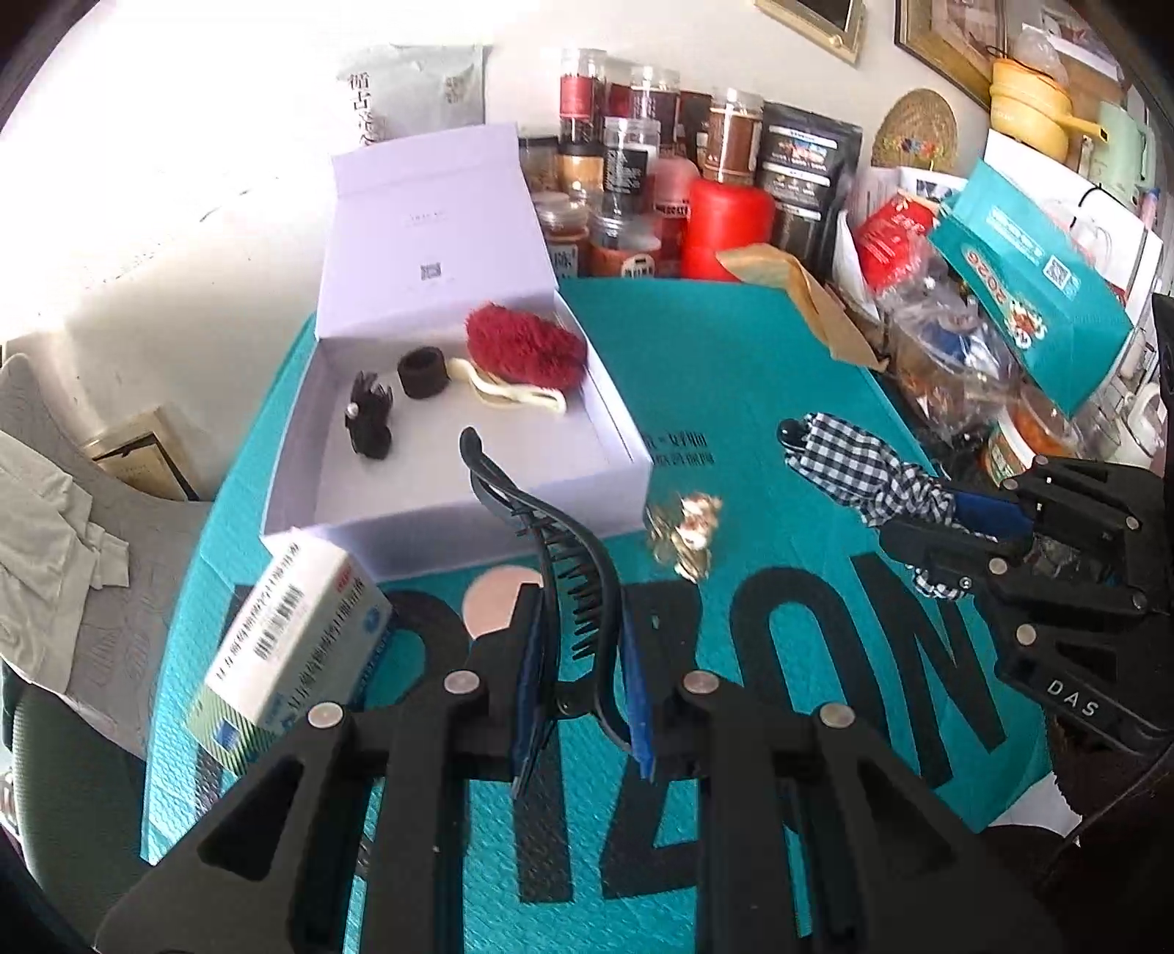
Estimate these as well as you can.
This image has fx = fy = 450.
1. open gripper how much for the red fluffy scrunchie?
5.2 centimetres.
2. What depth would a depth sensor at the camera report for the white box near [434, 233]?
39.5 centimetres.
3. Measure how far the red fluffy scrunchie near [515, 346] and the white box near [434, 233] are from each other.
19.7 centimetres.
